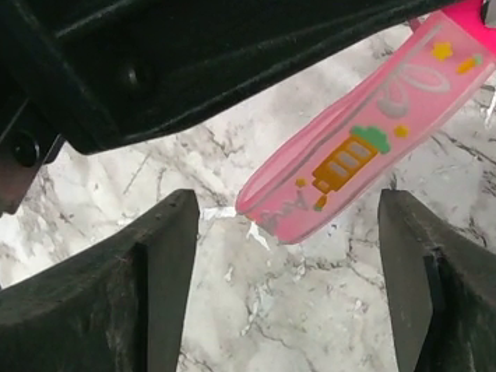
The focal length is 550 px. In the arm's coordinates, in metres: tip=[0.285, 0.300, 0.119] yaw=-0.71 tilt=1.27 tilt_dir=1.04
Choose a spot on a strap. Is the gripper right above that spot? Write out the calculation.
Strap: pixel (426, 80)
Going straight down, the gripper lands at: (287, 198)
Offset right in the picture ≈ 0.047 m
Offset up in the picture ≈ 0.014 m
Picture right, in the arm's axes = (cos(yaw), sin(yaw)) = (cos(-0.71), sin(-0.71)) = (0.758, -0.652)
Picture up, in the arm's axes = (-sin(yaw), cos(yaw)) = (0.652, 0.758)
Move = offset right × picture right + offset up × picture up = 0.047 × (0.758, -0.652) + 0.014 × (0.652, 0.758) = (0.045, -0.020) m
Goal = tip + move = (0.285, 0.300) + (0.045, -0.020) = (0.330, 0.280) m
Length of the move = √(0.045² + (-0.020)²) = 0.049 m
Lined up (within 0.02 m)? 0.049 ≥ 0.02, so no
